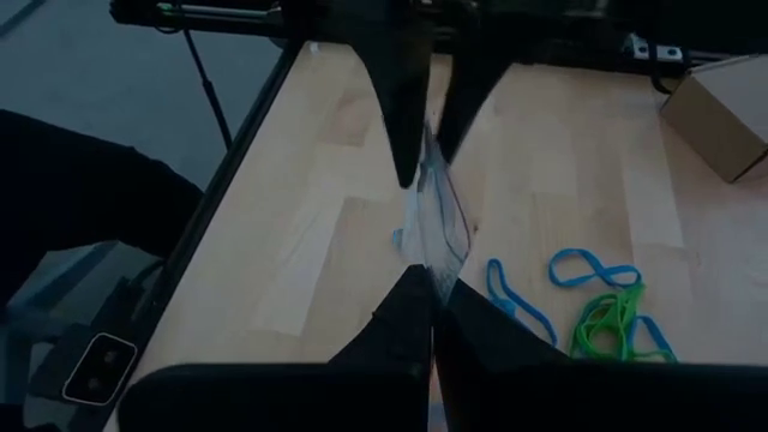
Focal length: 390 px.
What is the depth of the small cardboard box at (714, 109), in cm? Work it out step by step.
True size ≈ 10.2 cm
Edges: (714, 64), (714, 169)
Apparent size = 169 - 64 = 105 px
Depth = focal length * true size / apparent size = 390 * 10.2 / 105 = 37.9 cm
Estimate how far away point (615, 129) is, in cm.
40.6
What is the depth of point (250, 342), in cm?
30.4
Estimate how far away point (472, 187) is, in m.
0.37
